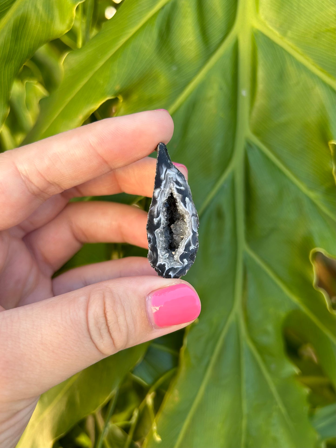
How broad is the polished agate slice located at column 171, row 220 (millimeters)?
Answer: A grasp on the polished agate slice located at column 171, row 220 requires a jaw opening of about 15 millimeters.
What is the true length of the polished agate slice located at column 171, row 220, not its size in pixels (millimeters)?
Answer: Measured end to end, the polished agate slice located at column 171, row 220 is approximately 39 millimeters.
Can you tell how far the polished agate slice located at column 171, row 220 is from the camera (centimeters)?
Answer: The range from the camera to the polished agate slice located at column 171, row 220 is 14.5 centimeters.
